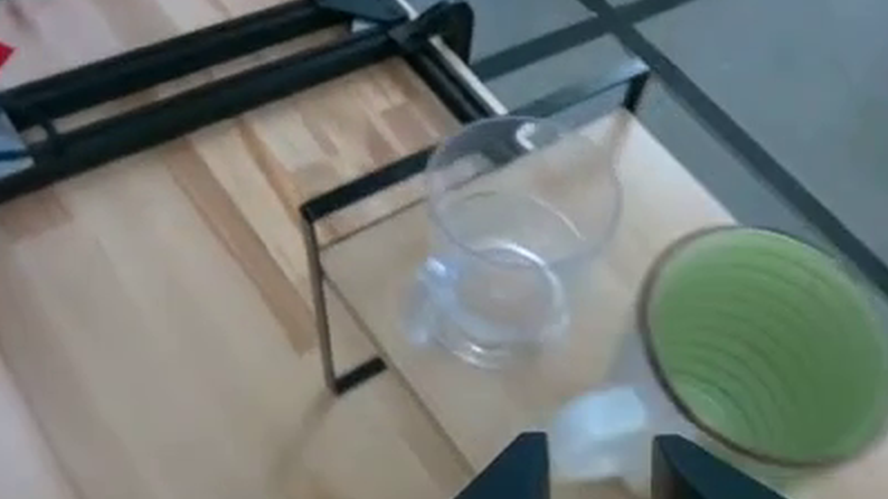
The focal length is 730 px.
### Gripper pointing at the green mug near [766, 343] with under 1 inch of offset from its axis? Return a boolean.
False

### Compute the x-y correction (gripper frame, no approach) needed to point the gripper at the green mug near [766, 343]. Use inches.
2.6 inches right; 1.4 inches down.

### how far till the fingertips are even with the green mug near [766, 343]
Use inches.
Around 5.7 inches.

